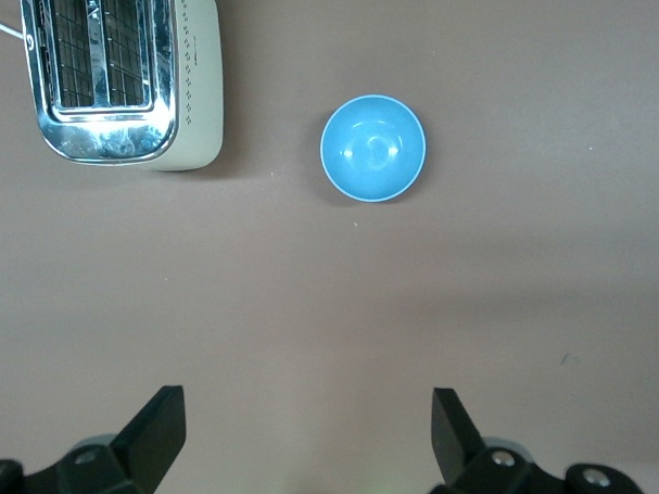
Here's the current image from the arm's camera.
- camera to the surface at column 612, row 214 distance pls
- approximately 58.6 centimeters
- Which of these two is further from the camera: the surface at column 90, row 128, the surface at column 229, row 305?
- the surface at column 229, row 305
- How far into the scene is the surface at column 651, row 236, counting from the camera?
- approximately 58.7 centimeters
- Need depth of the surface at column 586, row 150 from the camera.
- approximately 57.6 centimeters
